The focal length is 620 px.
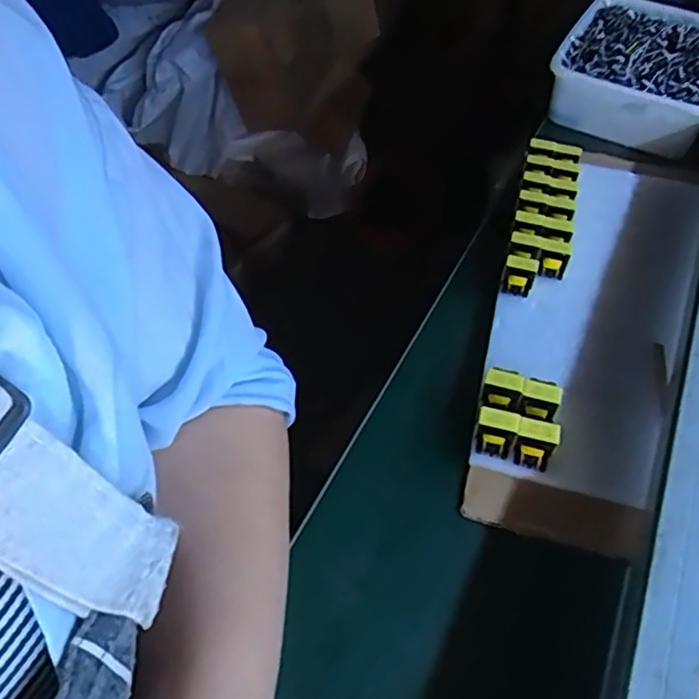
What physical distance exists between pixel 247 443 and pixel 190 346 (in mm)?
58

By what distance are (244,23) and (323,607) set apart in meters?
1.531

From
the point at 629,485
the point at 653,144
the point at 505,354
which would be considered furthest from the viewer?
the point at 653,144

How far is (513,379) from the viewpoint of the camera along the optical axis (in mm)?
330

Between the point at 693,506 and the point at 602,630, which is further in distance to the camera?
the point at 602,630

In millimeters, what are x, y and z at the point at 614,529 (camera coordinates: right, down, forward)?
(128, 87, 301)

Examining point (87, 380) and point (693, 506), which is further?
point (693, 506)

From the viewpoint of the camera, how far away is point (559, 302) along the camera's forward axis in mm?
406

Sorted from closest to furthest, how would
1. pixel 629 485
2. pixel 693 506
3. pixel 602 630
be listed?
pixel 693 506 → pixel 602 630 → pixel 629 485

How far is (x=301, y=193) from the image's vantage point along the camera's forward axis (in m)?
1.725

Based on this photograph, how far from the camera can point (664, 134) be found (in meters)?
0.529

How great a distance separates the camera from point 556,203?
1.464 ft

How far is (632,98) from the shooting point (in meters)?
0.520

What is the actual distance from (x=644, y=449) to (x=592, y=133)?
0.353 metres

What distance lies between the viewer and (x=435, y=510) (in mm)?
311

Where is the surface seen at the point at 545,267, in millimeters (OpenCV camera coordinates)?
(133, -55, 413)

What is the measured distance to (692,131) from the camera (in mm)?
516

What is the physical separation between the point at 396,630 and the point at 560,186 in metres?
0.335

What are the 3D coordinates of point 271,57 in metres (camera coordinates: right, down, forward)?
(-0.193, -0.721, 1.500)

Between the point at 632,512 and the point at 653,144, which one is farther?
the point at 653,144

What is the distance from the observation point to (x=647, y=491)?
31.0 centimetres

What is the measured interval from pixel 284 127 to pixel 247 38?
248 millimetres

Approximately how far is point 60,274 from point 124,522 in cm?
7.8
